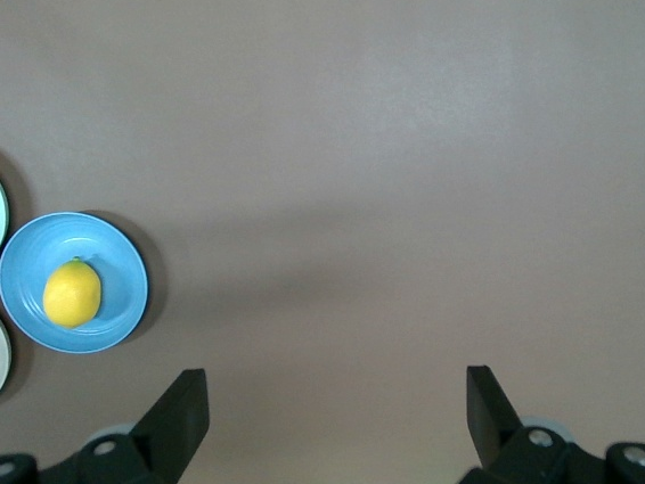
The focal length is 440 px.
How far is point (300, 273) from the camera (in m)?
0.616
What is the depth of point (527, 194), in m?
0.603
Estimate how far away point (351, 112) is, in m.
0.586
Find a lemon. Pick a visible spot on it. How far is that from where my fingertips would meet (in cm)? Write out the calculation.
Where the fingertips would meet: at (338, 373), depth ≈ 16.4 cm
Lemon: at (72, 294), depth ≈ 55.4 cm
Forward = object depth - fingertip depth = 55.4 - 16.4 = 39.0 cm
Right of the fingertips ≈ -36.4 cm
Down from the fingertips ≈ 4.4 cm
Total distance = √(forward² + right² + down²) = √(39.0² + (-36.4)² + 4.4²) = 53.5 cm
